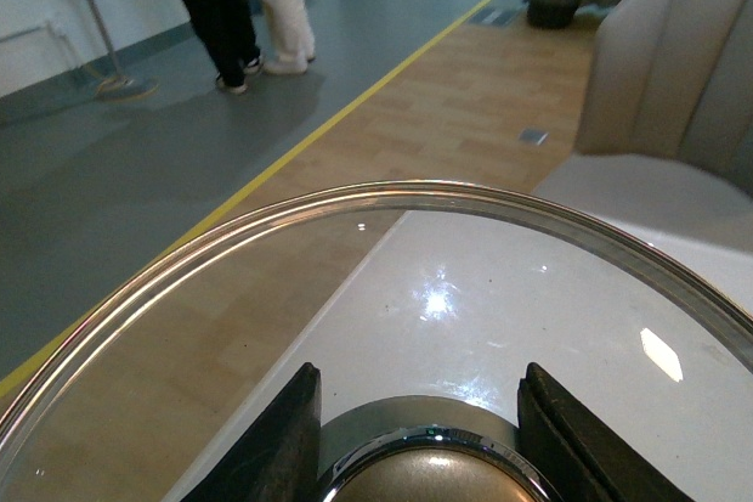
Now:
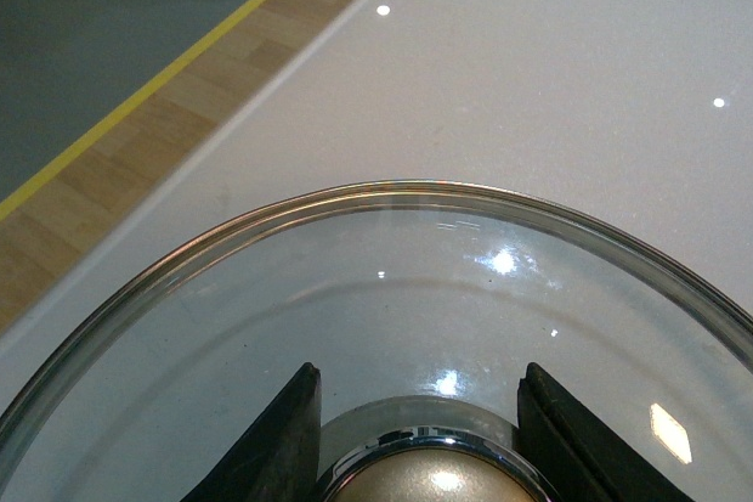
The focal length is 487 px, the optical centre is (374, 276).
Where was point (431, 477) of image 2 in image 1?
moved
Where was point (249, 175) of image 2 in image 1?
hidden
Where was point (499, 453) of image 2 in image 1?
on the gripper
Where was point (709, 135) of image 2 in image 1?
hidden
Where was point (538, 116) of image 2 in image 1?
hidden
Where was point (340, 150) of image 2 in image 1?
hidden
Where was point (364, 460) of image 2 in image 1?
on the gripper
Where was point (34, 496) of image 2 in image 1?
out of view
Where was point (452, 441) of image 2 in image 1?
moved
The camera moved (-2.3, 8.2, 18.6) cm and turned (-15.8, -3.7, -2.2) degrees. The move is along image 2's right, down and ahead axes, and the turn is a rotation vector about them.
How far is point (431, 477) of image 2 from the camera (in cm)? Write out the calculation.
Match in image 1: it moved, so can't triangulate
Depth ≈ 7.2 cm
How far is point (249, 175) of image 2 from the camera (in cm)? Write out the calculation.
Match in image 1: hidden, so can't triangulate
Depth ≈ 22.0 cm
